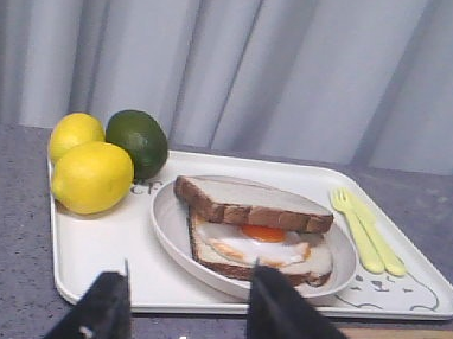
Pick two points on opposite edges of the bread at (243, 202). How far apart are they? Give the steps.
True span ≈ 14.9 cm
Edge pixels: (175, 195), (331, 212)
Span in pixels = √((331 - 175)² + (212 - 195)²) = 157 px
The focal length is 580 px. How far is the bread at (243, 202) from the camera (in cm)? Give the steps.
Distance from the camera = focal length × true span / span in pixels = 580 × 14.9 / 157 = 55.0 cm
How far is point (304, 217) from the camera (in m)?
0.52
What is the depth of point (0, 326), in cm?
40.7
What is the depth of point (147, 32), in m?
0.67
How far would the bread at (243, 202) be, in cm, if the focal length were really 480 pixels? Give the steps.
Distance from the camera = focal length × true span / span in pixels = 480 × 14.9 / 157 = 45.6 cm
